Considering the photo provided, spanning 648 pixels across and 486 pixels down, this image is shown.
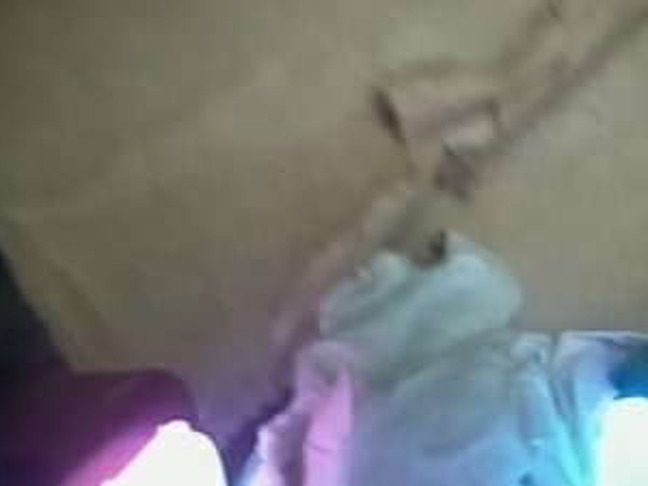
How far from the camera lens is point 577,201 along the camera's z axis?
7.5 cm

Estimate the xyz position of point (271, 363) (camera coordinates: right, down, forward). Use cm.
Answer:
(-0.6, 1.3, 7.7)

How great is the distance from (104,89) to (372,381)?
43mm

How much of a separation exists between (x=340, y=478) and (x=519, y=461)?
1.8 cm

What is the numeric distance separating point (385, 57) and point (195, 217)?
0.03 meters

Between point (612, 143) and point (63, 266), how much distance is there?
0.06 meters

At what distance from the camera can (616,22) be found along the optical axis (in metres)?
0.07

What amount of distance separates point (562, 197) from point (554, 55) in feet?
0.05

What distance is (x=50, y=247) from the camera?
0.08 meters

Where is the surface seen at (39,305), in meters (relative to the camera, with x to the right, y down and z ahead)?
(-0.032, 0.007, 0.082)

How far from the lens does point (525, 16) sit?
0.239ft

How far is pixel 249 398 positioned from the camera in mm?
77

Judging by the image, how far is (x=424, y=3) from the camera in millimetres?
74

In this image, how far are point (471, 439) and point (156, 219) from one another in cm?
4.0

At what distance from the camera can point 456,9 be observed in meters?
0.07

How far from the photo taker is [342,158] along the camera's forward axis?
0.08 metres

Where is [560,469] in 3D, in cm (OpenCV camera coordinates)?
(2.3, 2.2, 7.1)

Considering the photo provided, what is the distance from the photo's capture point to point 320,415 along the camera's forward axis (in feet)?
0.24
